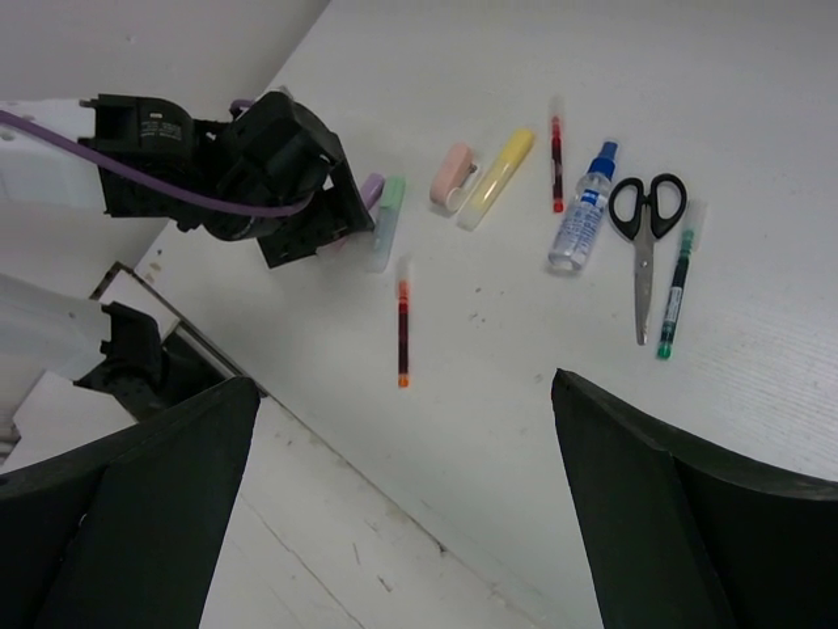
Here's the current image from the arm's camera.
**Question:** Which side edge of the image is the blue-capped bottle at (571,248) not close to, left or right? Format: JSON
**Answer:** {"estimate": "left"}

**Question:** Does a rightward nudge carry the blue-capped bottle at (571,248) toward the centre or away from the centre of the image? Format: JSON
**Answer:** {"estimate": "away from the centre"}

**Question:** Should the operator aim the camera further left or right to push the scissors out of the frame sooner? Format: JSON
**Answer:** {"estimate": "left"}

